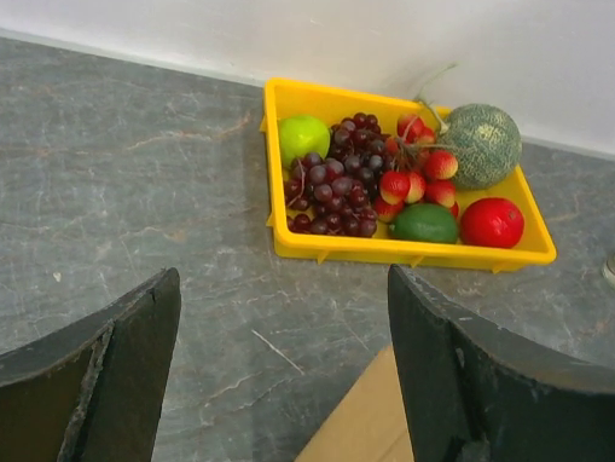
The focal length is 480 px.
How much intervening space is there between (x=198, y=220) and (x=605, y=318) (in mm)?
570

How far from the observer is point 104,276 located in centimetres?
46.9

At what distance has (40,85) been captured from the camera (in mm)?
561

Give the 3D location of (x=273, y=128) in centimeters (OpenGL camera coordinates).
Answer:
(-4.1, 12.2, -56.3)

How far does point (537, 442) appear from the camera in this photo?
0.06 meters

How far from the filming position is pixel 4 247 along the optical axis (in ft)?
1.48

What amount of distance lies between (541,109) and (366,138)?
38.7 cm

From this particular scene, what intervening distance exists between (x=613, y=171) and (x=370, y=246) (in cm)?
61.2

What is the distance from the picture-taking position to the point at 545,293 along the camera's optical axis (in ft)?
2.16

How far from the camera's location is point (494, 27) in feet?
2.17

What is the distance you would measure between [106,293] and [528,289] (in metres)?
0.53

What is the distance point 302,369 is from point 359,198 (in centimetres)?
20.3

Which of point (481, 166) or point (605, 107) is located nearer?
point (481, 166)

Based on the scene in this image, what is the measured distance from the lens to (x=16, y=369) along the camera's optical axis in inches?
2.76

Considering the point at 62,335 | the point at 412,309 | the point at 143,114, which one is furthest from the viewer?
the point at 143,114

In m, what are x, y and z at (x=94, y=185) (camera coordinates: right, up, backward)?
(-0.237, 0.050, -0.516)

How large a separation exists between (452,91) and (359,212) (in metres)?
0.32

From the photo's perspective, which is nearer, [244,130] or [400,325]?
[400,325]

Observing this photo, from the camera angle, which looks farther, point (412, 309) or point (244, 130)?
point (244, 130)

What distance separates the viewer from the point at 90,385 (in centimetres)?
8.0

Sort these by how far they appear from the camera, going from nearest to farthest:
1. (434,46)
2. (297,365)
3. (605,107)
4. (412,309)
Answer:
1. (412,309)
2. (297,365)
3. (434,46)
4. (605,107)

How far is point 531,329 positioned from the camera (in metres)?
0.62

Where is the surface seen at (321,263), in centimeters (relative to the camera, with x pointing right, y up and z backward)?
(1.7, -3.8, -56.5)
